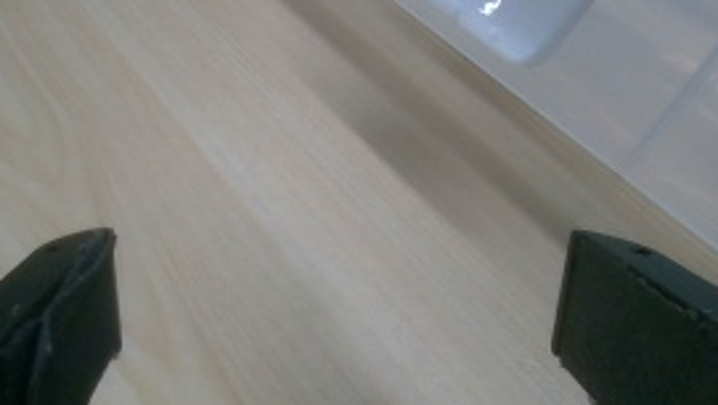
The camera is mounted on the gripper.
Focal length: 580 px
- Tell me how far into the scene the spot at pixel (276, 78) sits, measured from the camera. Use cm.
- 22.0 centimetres
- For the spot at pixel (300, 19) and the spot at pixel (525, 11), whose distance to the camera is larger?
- the spot at pixel (300, 19)
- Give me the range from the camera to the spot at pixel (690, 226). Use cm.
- 19.7 centimetres
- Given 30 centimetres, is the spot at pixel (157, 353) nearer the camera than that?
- yes
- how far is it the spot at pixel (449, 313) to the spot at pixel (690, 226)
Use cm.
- 8.5 centimetres
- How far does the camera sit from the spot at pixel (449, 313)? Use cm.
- 17.6 centimetres
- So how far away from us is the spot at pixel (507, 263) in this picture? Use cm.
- 18.6 centimetres
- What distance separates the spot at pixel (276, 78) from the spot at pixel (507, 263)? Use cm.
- 10.8 centimetres
